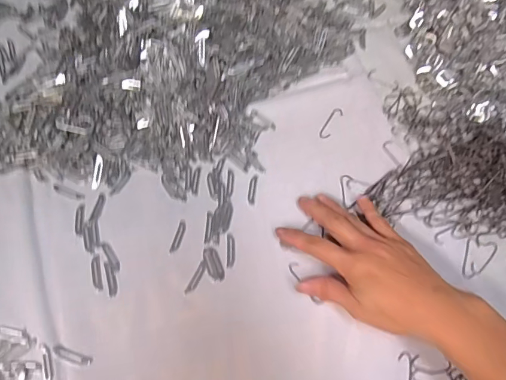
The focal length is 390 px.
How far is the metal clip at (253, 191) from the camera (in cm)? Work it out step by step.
Opposite edges: (254, 174), (250, 204)
Actual size ≈ 3.1 cm
Size in pixels = √((254 - 250)² + (204 - 174)²) = 30 px
Distance = focal length × actual size / size in pixels = 390 × 3.1 / 30 = 40.3 cm
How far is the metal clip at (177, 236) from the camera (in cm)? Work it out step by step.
Opposite edges: (183, 220), (171, 253)
Actual size ≈ 3.4 cm
Size in pixels = √((183 - 171)² + (253 - 220)²) = 35 px
Distance = focal length × actual size / size in pixels = 390 × 3.4 / 35 = 37.9 cm
